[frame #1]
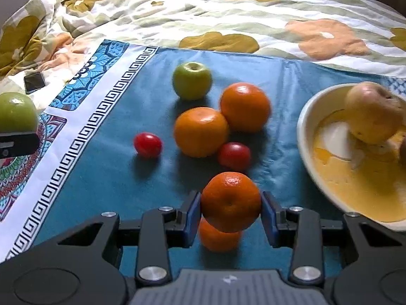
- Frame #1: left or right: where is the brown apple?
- Right.
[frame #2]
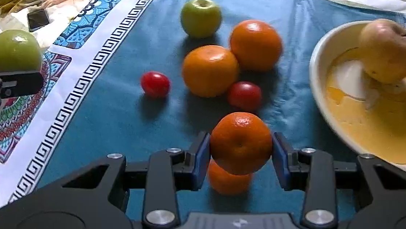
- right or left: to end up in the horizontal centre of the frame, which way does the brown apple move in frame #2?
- Left.
